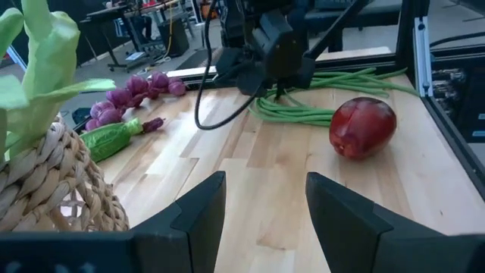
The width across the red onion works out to 0.088 m.
